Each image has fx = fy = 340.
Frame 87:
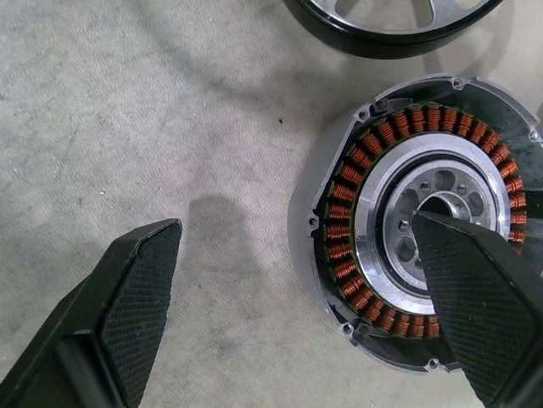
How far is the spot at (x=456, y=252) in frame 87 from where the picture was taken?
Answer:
7.9 cm.
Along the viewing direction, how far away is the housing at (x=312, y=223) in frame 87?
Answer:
10.4 cm.
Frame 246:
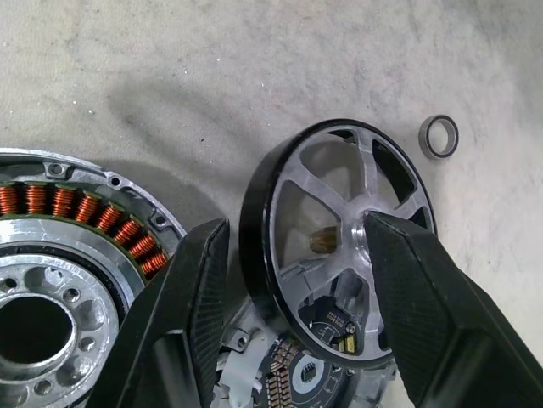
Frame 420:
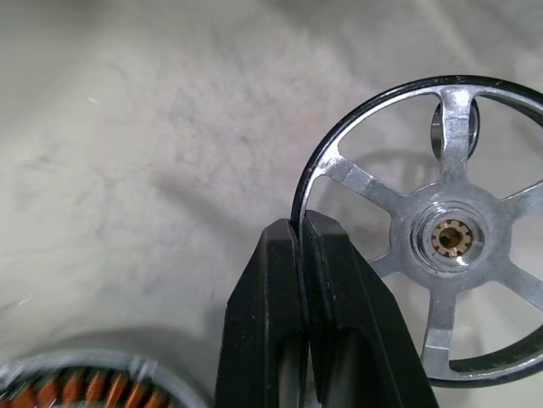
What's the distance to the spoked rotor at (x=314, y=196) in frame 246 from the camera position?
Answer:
12.2 cm.
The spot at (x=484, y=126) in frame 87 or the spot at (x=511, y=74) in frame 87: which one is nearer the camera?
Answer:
The spot at (x=484, y=126) in frame 87.
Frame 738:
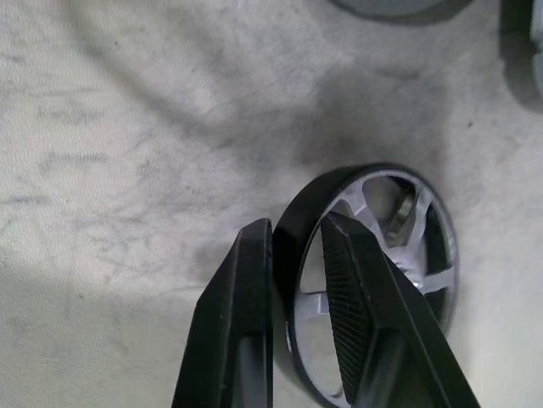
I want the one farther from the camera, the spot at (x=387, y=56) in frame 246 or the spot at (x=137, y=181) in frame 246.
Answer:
The spot at (x=387, y=56) in frame 246.
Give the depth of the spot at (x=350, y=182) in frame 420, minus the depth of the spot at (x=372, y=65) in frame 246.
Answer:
-5.6 cm.
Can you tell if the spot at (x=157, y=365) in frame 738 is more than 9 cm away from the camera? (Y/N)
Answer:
Y.
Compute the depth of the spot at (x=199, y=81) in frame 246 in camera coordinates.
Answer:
12.2 cm.
